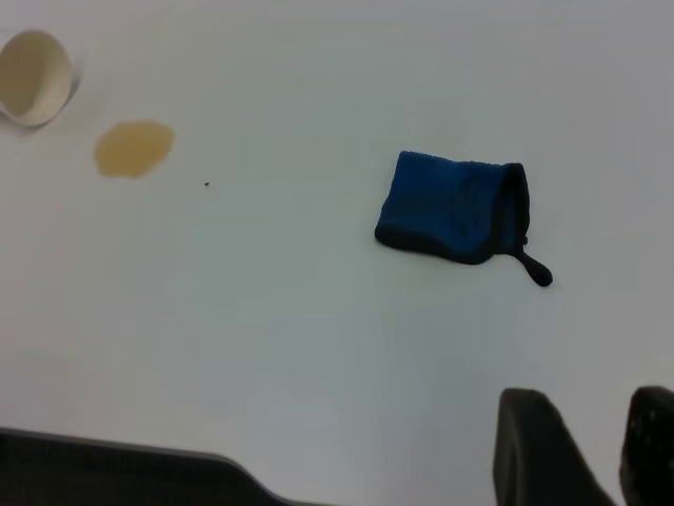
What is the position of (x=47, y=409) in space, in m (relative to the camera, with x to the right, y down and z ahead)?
(-0.212, 0.113, 0.485)

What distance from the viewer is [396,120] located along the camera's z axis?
0.642 metres

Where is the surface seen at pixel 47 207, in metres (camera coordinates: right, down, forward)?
(-0.257, -0.047, 0.586)

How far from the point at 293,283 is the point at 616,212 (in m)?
0.298

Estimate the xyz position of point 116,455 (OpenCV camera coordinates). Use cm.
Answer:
(-15.5, 14.2, 46.5)

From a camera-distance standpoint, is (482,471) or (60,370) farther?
(60,370)

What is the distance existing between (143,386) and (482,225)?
31.2 centimetres

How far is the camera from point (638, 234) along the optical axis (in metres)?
0.569

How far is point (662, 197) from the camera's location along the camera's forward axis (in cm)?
59.0

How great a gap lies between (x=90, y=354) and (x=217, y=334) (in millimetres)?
100

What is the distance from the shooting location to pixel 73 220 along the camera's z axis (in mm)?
577

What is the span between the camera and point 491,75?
67.6 centimetres

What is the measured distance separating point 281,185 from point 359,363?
7.53 inches

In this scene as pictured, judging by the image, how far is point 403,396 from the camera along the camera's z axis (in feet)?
1.604

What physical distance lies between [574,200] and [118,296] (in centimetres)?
41.1

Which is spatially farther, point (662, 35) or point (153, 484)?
point (662, 35)

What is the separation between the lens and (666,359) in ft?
1.657

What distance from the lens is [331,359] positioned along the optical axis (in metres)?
0.505

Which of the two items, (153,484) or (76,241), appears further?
(76,241)

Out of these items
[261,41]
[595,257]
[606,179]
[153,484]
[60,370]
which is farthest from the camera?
[261,41]

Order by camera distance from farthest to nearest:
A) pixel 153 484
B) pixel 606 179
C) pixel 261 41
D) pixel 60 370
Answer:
1. pixel 261 41
2. pixel 606 179
3. pixel 60 370
4. pixel 153 484

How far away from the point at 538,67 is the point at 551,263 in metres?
0.244

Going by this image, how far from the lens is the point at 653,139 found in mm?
628
